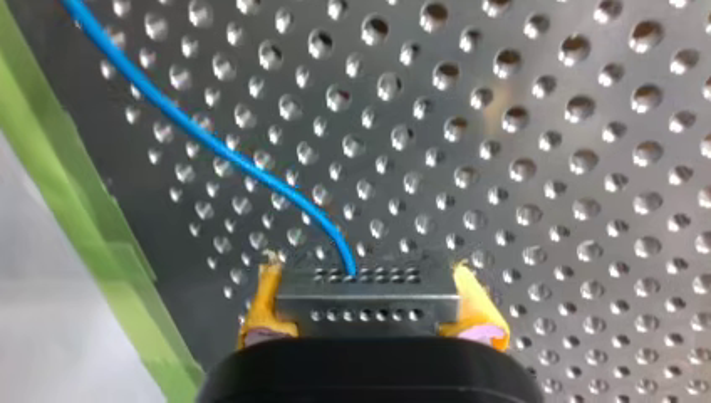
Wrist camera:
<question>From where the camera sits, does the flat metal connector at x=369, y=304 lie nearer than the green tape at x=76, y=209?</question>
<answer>yes</answer>
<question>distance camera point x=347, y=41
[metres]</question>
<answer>roughly 0.174 metres</answer>
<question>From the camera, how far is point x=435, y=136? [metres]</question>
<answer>roughly 0.186 metres</answer>
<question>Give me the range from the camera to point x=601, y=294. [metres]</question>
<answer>roughly 0.209 metres</answer>
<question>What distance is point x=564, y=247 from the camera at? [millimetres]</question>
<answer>roughly 200 millimetres</answer>
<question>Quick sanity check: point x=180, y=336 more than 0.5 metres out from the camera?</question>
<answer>no</answer>
